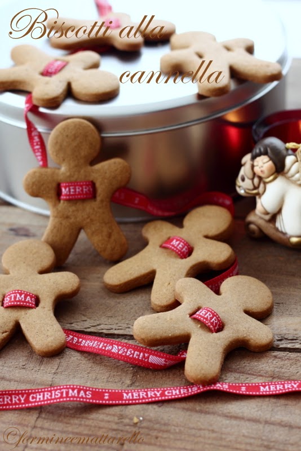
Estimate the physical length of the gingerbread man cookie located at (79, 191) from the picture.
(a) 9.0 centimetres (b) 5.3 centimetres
a

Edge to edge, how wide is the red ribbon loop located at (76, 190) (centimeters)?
1.1 centimetres

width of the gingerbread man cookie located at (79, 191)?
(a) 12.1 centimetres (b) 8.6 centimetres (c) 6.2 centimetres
c

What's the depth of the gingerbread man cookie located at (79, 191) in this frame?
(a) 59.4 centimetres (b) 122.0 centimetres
a

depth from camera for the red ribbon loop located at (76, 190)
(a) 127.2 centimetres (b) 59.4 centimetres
b

